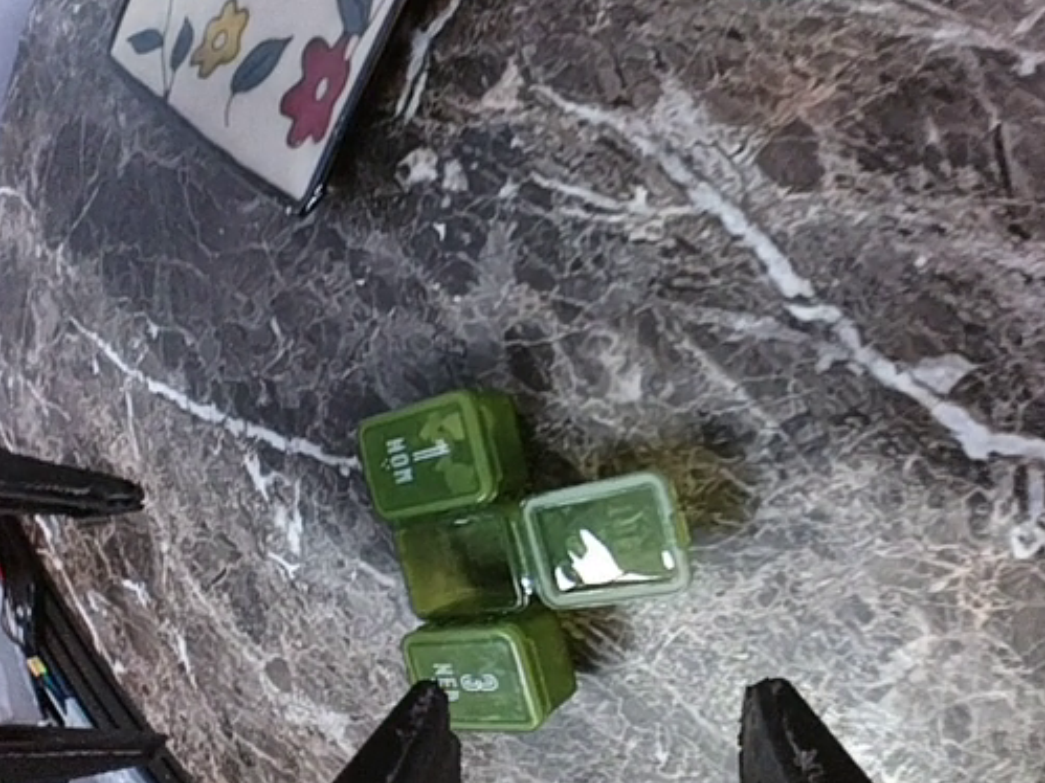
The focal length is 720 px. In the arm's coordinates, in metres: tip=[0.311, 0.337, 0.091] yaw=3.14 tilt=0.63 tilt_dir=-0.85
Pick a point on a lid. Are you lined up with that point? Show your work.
Lid: at (606, 539)
Going straight down, the gripper lands at: (746, 569)
Offset right in the picture ~ -0.027 m
Offset up in the picture ~ 0.010 m
Picture right, in the arm's axes = (cos(yaw), sin(yaw)) = (cos(3.14), sin(3.14)) = (-1.000, 0.002)
Picture up, in the arm's axes = (-sin(yaw), cos(yaw)) = (-0.002, -1.000)
Move = offset right * picture right + offset up * picture up = -0.027 * (-1.000, 0.002) + 0.010 * (-0.002, -1.000) = (0.027, -0.010) m
New position = tip + move = (0.311, 0.337) + (0.027, -0.010) = (0.338, 0.327) m
Distance to move = sqrt(0.027**2 + (-0.010)**2) = 0.029 m
Lined up (within 0.02 m)? 0.029 >= 0.02, so no
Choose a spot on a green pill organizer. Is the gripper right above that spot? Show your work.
Green pill organizer: at (503, 673)
Going straight down, the gripper lands at: (746, 569)
Offset right in the picture ~ -0.051 m
Offset up in the picture ~ -0.025 m
Picture right, in the arm's axes = (cos(yaw), sin(yaw)) = (cos(3.14), sin(3.14)) = (-1.000, 0.002)
Picture up, in the arm's axes = (-sin(yaw), cos(yaw)) = (-0.002, -1.000)
Move = offset right * picture right + offset up * picture up = -0.051 * (-1.000, 0.002) + (-0.025) * (-0.002, -1.000) = (0.051, 0.025) m
New position = tip + move = (0.311, 0.337) + (0.051, 0.025) = (0.362, 0.362) m
Distance to move = sqrt(0.051**2 + 0.025**2) = 0.057 m
Lined up (within 0.02 m)? 0.057 >= 0.02, so no
